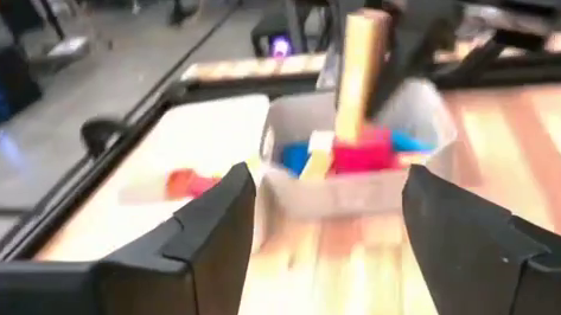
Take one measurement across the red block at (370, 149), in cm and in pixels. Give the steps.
Actual size ~ 6.3 cm
Edge pixels: (333, 152), (392, 148)
Apparent size = sqrt((392 - 333)**2 + (152 - 148)**2) = 59 px
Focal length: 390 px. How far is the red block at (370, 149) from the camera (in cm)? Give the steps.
Distance from the camera = focal length * actual size / apparent size = 390 * 6.3 / 59 = 41.6 cm
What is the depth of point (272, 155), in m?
0.443
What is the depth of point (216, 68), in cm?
84.6
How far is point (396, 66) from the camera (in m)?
0.216
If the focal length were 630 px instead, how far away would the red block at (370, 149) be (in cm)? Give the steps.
Distance from the camera = focal length * actual size / apparent size = 630 * 6.3 / 59 = 67.3 cm
